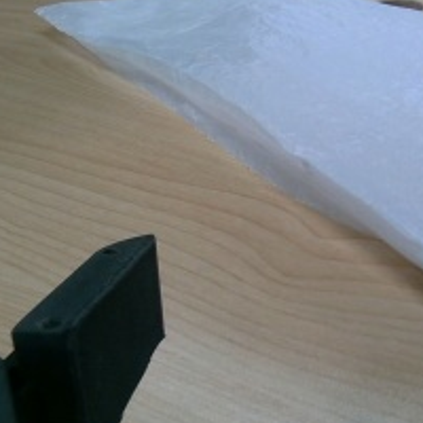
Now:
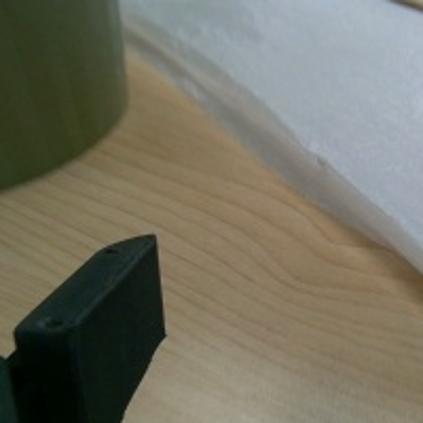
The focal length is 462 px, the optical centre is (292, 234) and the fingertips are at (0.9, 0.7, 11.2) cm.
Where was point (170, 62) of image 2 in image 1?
[169, 91]
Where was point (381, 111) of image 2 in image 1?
[370, 108]
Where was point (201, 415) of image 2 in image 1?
[190, 406]
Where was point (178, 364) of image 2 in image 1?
[170, 361]
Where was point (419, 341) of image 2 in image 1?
[404, 323]
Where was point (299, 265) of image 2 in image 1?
[287, 262]
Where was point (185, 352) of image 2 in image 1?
[177, 349]
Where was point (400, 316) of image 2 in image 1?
[385, 300]
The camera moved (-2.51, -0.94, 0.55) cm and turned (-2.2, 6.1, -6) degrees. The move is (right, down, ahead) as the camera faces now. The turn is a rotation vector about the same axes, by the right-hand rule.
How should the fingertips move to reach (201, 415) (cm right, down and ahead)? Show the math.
Same point in image 1: (190, 406)
Lens distortion: small
With the camera's turn undone = (190, 406) rotated by (2.2, -6.1, 6) degrees = (122, 377)
Shift in x = 122 − 201 = -79 px
Pixels from centre = 122 − 292 = -170 px
Depth = (focal length × move right − pixels from centre × move ahead) / shift = (462 × (-2.51) − (-170) × 0.55) / (-79) = (-1159.62 − (-93.5)) / (-79) = -1066.12 / (-79) = 13.5 cm
Right of the camera = (x − centre x) × depth / focal length = (201 − 292) × 13.5 / 462 = -2.7 cm
Down from the camera = (y − centre y) × depth / focal length = (415 − 234) × 13.5 / 462 = 5.3 cm
Offset = (right, down, depth) − fingertips = (-2.7, 5.3, 13.5) − (0.9, 0.7, 11.2) = (-3.6, 4.6, 2.3) cm
Between the fingers? no
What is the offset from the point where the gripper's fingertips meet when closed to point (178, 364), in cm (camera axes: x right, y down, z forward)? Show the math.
Same point in image 1: (170, 361)
Lens distortion: small
With the camera's turn undone = (170, 361) rotated by (2.2, -6.1, 6) degrees = (105, 330)
Shift in x = 105 − 178 = -73 px
Pixels from centre = 105 − 292 = -187 px
Depth = (focal length × move right − pixels from centre × move ahead) / shift = (462 × (-2.51) − (-187) × 0.55) / (-73) = (-1159.62 − (-102.85)) / (-73) = -1056.77 / (-73) = 14.5 cm
Right of the camera = (x − centre x) × depth / focal length = (178 − 292) × 14.5 / 462 = -3.6 cm
Down from the camera = (y − centre y) × depth / focal length = (364 − 234) × 14.5 / 462 = 4.1 cm
Offset = (right, down, depth) − fingertips = (-3.6, 4.1, 14.5) − (0.9, 0.7, 11.2) = (-4.5, 3.4, 3.3) cm
Between the fingers? no
